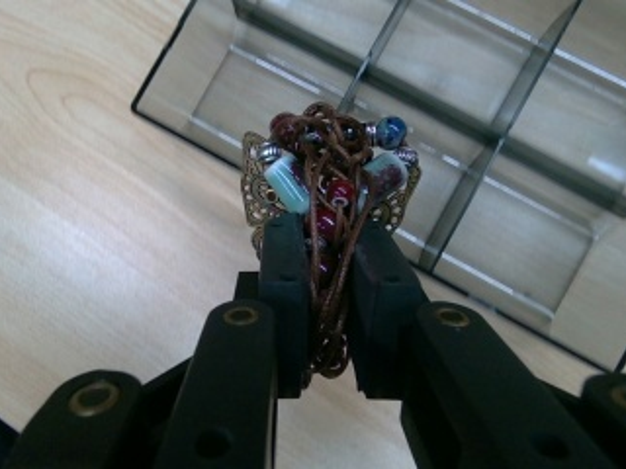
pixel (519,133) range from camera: 18.7 cm
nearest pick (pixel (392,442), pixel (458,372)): pixel (458,372)
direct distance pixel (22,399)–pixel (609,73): 29.4 cm
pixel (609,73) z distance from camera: 18.7 cm
